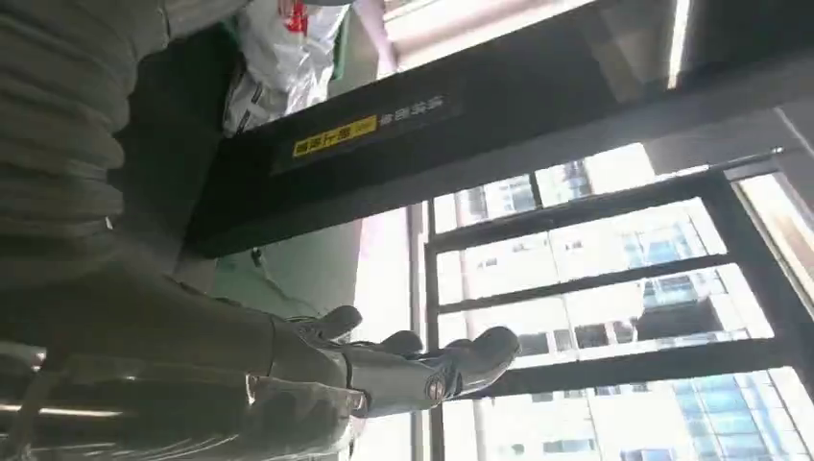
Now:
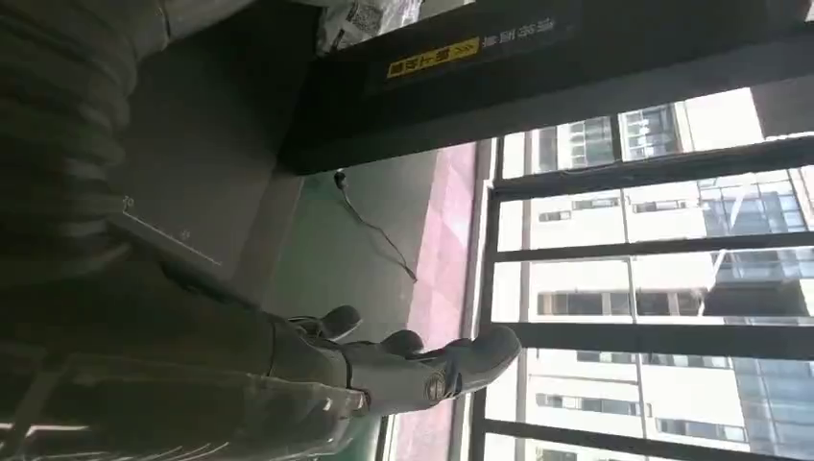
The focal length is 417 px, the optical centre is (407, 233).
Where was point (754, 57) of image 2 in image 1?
[609, 123]
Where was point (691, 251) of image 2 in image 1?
[617, 282]
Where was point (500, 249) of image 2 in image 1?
[442, 302]
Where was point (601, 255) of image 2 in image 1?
[538, 296]
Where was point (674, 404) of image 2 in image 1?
[627, 435]
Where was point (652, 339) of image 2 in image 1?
[597, 370]
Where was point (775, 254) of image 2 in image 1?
[687, 277]
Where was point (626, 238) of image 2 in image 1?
[558, 278]
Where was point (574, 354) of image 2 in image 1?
[529, 397]
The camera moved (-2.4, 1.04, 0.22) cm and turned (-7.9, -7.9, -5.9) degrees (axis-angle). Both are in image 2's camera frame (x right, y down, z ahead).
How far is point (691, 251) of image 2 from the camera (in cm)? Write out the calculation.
In image 1: (617, 282)
Lens distortion: small
Without the rotation = (617, 282) rotated by (7.9, 7.9, 5.9) degrees = (688, 252)
Disparity in x = 688 - 691 = -3 px, too small to triangulate
Depth by eye ≈ 240.3 cm
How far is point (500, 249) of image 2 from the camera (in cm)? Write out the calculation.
In image 1: (442, 302)
Lens distortion: small
Without the rotation = (442, 302) rotated by (7.9, 7.9, 5.9) degrees = (496, 251)
Disparity in x = 496 - 500 = -4 px, too small to triangulate
Depth by eye ≈ 285.4 cm
